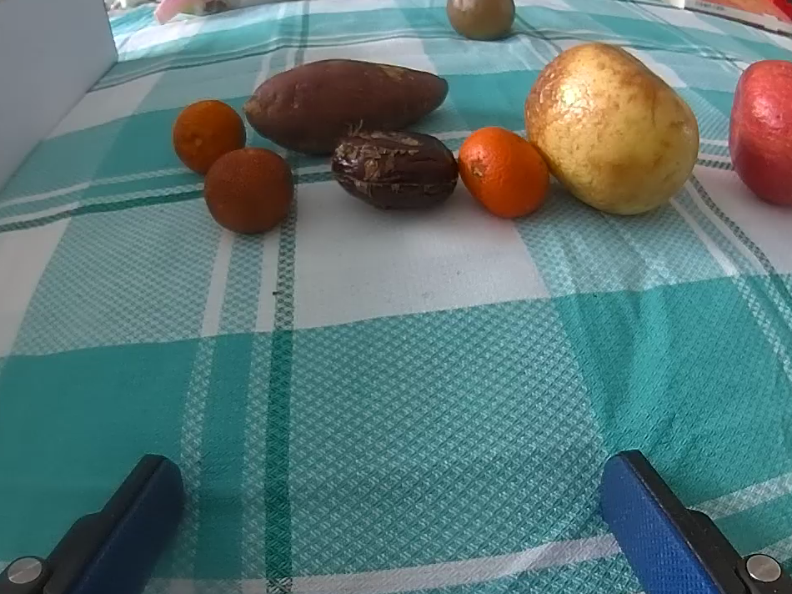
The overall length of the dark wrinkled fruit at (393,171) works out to 0.043 m.
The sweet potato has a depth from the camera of 0.189 m.
